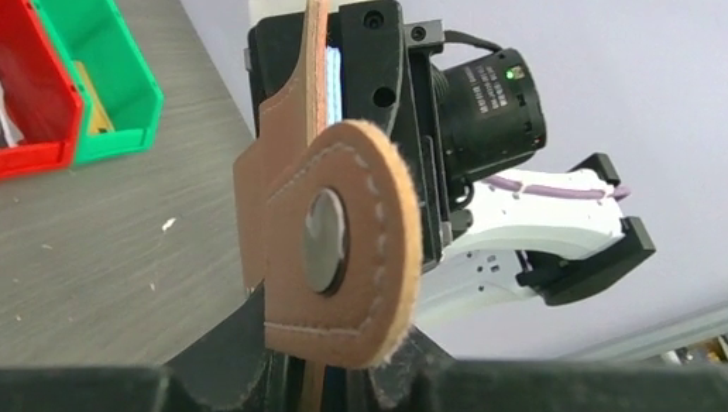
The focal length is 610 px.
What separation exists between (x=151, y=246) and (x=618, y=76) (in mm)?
623

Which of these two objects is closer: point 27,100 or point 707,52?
point 27,100

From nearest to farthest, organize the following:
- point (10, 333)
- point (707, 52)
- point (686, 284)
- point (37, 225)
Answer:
1. point (10, 333)
2. point (37, 225)
3. point (707, 52)
4. point (686, 284)

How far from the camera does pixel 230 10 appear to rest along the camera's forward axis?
3.094ft

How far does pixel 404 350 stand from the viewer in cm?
8.8

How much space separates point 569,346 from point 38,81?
2.527 feet

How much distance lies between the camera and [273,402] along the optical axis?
0.074 metres

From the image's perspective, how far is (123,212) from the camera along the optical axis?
25.40 inches

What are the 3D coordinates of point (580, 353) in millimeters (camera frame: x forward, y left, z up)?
(903, -311, -212)

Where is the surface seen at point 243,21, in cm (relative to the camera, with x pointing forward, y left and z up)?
(94.3, 19.1, 29.0)

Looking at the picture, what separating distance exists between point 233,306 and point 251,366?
68.3 cm

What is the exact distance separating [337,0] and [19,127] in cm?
45.1

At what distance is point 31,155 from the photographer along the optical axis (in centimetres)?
51.9

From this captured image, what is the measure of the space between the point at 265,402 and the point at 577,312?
2.932 feet

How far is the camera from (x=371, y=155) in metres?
0.063

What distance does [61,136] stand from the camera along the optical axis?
1.819 feet

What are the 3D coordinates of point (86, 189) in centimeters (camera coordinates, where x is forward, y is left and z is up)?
(61.4, 28.8, 1.7)

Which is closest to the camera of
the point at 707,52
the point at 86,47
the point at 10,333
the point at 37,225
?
the point at 10,333

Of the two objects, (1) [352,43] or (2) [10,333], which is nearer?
(1) [352,43]

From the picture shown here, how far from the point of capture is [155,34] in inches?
33.21

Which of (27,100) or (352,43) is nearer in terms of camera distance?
(352,43)

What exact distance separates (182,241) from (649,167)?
1.996 feet

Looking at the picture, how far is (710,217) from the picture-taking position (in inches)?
32.17
